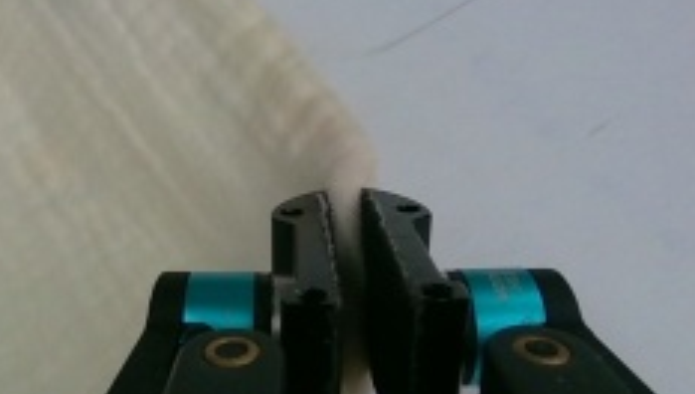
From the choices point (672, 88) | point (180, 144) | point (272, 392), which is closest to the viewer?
point (272, 392)

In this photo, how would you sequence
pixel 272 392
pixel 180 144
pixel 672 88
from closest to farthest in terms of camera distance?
1. pixel 272 392
2. pixel 180 144
3. pixel 672 88

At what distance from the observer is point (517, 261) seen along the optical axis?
16.0 centimetres

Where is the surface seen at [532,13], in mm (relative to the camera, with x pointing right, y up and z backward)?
(54, 54, -200)

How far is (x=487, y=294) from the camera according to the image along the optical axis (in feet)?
0.276

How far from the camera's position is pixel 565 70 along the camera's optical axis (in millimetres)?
190

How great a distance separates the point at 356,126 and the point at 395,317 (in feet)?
0.282

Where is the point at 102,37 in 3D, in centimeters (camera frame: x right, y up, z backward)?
(-6.8, 4.4, -17.4)

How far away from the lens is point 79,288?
0.466ft

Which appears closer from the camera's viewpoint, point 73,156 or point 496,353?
point 496,353

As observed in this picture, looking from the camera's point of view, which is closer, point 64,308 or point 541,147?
point 64,308

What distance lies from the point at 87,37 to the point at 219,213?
2.62 inches

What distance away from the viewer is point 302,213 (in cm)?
11.0

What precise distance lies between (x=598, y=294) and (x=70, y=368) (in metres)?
0.122

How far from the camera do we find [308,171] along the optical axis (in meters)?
0.158

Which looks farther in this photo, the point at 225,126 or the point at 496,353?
the point at 225,126

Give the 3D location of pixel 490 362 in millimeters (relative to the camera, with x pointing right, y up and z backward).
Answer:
(15, -18, -71)

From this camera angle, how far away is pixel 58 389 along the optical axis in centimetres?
13.1

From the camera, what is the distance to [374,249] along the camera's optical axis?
0.102m

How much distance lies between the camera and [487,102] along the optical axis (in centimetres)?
18.2

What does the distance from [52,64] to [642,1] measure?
0.570 ft

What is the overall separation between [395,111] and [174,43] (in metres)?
0.063

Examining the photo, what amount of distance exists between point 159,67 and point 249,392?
12.8 cm
